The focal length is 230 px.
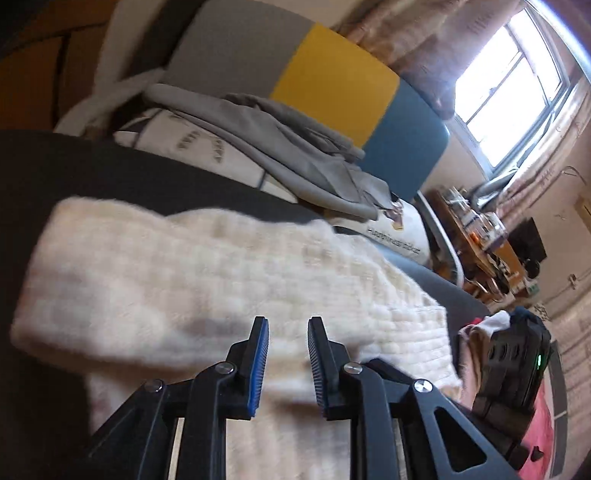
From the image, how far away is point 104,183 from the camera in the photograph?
201 millimetres

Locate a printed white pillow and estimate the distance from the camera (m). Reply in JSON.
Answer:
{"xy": [201, 147], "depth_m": 0.476}

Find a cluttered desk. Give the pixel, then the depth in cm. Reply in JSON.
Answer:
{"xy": [483, 231], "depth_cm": 113.6}

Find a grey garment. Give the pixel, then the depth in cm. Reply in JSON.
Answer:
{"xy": [293, 147], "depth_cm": 60.4}

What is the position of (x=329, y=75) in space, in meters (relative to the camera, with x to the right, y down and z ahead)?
(0.117, -0.556, 0.634)

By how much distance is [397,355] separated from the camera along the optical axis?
0.720 feet

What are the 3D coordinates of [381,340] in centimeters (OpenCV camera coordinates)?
(9.4, 10.7, 22.4)

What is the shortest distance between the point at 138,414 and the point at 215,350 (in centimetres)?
9.7

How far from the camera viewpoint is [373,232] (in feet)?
2.295

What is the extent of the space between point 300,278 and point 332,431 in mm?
147

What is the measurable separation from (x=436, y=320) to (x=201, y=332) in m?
0.343

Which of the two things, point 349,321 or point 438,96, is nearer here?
point 349,321

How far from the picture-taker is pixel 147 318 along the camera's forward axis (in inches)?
4.83

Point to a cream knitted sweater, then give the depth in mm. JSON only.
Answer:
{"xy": [217, 269], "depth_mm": 181}

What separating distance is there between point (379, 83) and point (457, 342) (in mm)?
833

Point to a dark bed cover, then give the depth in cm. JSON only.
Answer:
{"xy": [102, 166], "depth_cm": 21.3}

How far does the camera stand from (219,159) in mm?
492

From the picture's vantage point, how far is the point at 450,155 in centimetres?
111.7

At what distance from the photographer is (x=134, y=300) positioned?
0.412ft

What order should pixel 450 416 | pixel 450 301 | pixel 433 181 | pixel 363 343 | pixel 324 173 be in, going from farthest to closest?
1. pixel 433 181
2. pixel 324 173
3. pixel 450 301
4. pixel 363 343
5. pixel 450 416

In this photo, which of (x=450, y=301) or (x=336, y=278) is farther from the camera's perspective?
(x=450, y=301)

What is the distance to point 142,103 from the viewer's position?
0.489 meters
